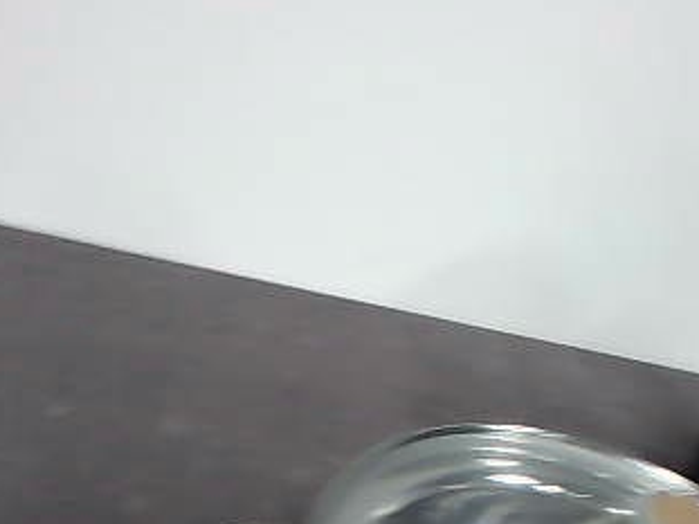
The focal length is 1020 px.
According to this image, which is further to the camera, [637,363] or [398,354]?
[637,363]

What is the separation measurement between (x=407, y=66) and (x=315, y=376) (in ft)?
0.76

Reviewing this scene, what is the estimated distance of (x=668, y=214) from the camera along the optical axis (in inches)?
32.53

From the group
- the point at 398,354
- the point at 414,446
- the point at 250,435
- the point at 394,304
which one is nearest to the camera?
the point at 414,446

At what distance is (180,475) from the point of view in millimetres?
572

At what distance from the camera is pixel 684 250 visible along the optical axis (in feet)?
2.78

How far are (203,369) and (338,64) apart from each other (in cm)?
23.6

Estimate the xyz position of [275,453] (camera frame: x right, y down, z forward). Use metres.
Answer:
(-0.045, 0.116, 0.613)

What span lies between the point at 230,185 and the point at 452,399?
0.749 ft

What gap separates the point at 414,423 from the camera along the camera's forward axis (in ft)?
2.25

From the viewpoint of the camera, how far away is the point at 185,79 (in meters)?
0.73

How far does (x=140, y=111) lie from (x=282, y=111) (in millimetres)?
98

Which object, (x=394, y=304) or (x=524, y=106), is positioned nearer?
(x=524, y=106)

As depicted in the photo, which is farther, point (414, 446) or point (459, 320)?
point (459, 320)

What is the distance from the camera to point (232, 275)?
794mm

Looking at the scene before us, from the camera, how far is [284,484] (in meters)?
0.59

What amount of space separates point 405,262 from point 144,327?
0.743ft

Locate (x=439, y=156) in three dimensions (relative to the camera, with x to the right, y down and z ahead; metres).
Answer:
(0.068, -0.080, 0.778)

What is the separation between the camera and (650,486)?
44.8cm

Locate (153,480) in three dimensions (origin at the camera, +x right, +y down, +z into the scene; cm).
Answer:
(-10.8, 12.0, 56.2)

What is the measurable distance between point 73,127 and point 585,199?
38.9 centimetres

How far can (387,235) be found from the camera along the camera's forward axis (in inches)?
31.80

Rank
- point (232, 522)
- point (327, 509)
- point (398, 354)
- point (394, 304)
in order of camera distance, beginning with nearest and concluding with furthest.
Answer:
point (327, 509) → point (232, 522) → point (398, 354) → point (394, 304)
